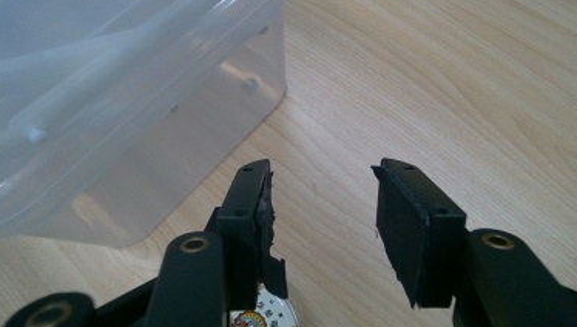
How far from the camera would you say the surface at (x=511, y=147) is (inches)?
9.0 in
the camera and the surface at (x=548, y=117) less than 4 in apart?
no
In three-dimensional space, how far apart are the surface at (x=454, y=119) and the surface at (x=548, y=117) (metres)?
0.068 m
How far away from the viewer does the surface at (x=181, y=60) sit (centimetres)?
13.5 cm
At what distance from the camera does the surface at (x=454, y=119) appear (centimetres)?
23.7 cm
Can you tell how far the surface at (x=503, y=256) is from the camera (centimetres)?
6.2 cm
